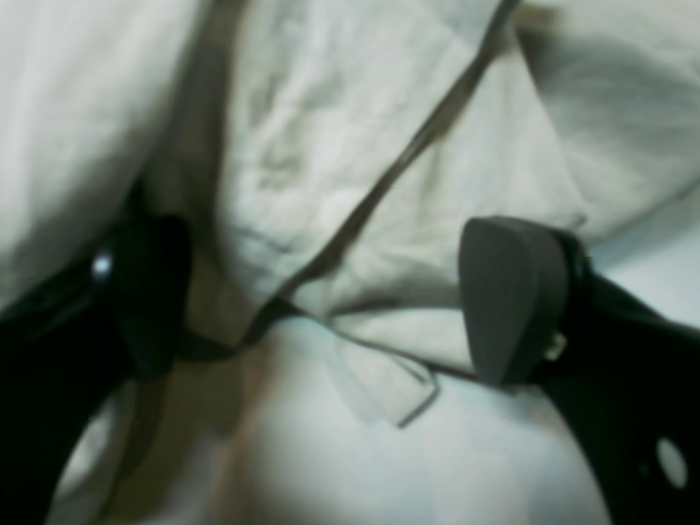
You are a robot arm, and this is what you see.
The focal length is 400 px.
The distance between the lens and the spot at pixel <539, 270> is 6.9 cm.
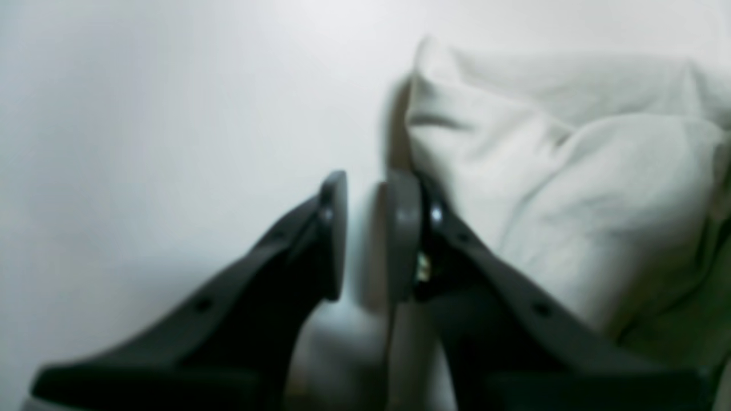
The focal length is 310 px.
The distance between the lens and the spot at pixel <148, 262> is 11.3 cm.
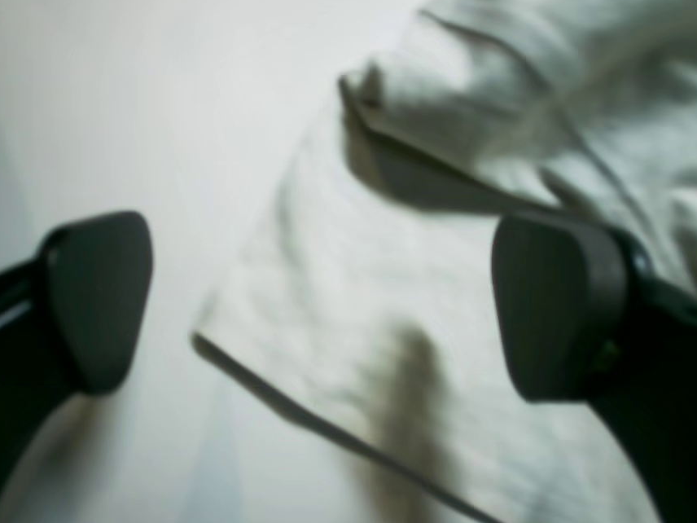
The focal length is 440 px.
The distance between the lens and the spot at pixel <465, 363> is 15.9 cm.
